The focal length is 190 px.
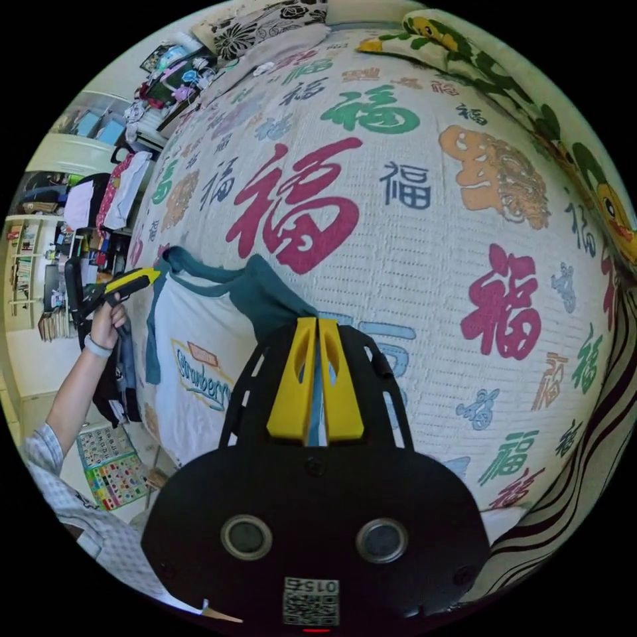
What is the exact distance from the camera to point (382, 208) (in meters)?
0.161

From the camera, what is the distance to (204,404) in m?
0.268

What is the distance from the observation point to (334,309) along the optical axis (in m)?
0.182

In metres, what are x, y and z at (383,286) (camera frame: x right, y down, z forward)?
(0.061, -0.032, 0.166)

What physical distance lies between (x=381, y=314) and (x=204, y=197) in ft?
1.158

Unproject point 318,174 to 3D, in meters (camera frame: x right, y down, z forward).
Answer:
(0.000, -0.172, 0.180)

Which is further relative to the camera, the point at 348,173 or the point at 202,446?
the point at 202,446

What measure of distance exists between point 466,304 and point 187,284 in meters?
0.375

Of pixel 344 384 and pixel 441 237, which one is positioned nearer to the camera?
pixel 344 384

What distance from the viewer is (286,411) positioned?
0.211ft

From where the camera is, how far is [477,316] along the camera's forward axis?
0.450 ft

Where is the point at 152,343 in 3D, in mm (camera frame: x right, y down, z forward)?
(-385, 50, 330)

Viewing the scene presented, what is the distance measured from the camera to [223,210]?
0.761 ft

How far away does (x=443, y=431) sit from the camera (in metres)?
0.149

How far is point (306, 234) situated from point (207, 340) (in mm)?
206

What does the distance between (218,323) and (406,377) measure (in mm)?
241

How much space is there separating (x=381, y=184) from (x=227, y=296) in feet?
0.739

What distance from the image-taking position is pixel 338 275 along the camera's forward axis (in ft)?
0.588

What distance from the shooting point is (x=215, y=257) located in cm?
23.8

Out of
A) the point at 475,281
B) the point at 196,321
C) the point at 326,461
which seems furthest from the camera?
the point at 196,321

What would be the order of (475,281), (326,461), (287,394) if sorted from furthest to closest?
1. (475,281)
2. (287,394)
3. (326,461)

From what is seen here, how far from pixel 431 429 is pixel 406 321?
11.8 cm

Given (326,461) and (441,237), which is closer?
(326,461)
